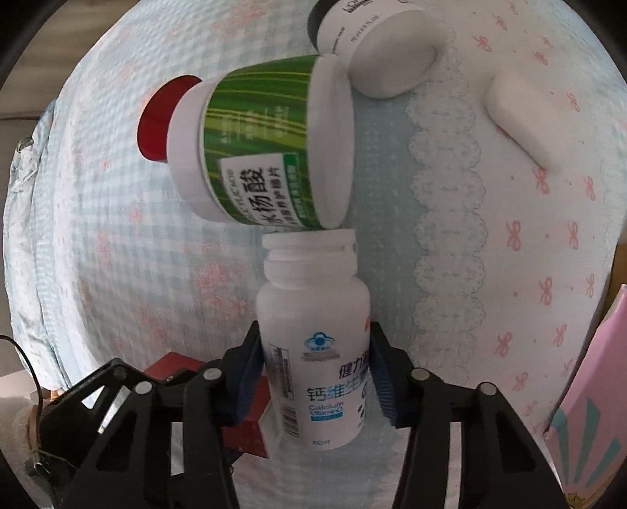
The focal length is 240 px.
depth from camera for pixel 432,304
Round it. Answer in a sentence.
The distance from the camera to pixel 432,304 is 4in.
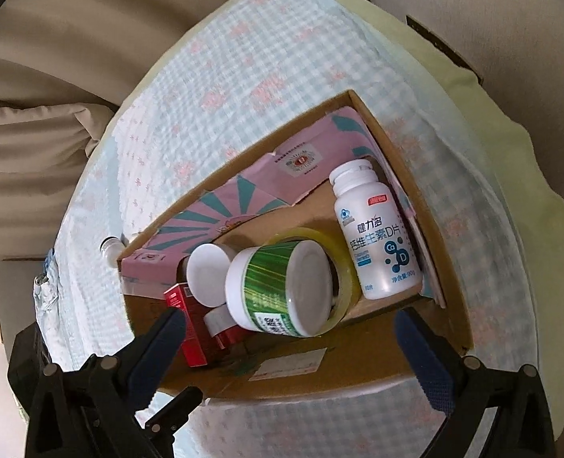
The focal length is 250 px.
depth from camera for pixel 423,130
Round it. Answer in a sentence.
The distance from the camera to pixel 423,130 is 8in.
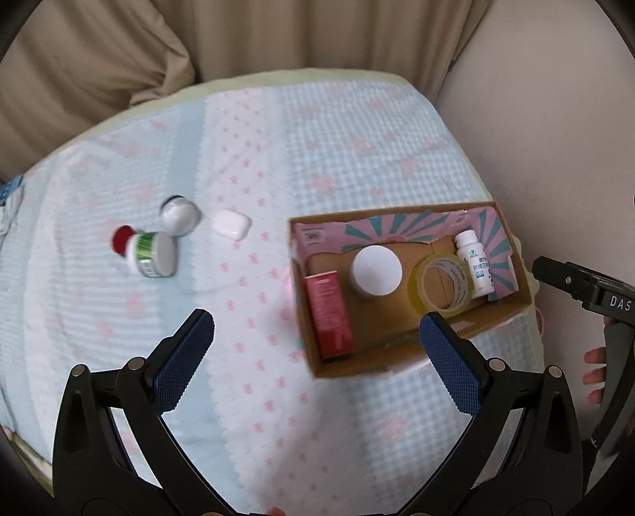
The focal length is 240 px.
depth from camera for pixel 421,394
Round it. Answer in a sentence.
The distance from the camera to pixel 421,394 is 11in.
